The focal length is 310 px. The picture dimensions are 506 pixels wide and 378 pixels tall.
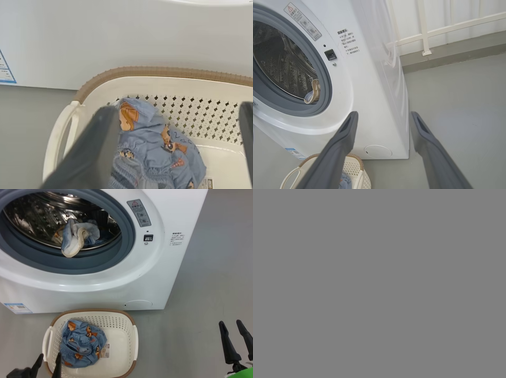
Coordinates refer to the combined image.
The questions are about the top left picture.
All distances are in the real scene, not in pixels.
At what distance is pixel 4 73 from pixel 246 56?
1.068 ft

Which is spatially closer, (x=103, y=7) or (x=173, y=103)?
(x=103, y=7)

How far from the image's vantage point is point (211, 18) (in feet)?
1.07

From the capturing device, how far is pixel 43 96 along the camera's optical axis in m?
0.51

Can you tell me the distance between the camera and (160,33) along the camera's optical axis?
35.9 centimetres

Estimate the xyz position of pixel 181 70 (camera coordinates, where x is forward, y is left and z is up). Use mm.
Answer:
(375, -65, 29)

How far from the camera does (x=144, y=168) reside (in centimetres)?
39.1

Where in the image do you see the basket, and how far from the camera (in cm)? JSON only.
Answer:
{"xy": [189, 73], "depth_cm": 37.3}

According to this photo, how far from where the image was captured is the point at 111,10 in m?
0.33

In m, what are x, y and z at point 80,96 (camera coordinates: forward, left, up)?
(0.354, 0.048, -0.001)

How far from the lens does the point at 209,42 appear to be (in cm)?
36.5

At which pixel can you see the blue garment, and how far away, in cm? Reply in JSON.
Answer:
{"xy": [153, 178], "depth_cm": 39.5}

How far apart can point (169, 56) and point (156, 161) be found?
5.21 inches

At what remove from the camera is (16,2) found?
33.6 centimetres

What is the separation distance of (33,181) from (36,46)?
0.18 meters

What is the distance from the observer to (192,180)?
411mm

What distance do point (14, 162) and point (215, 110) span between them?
27.7 cm
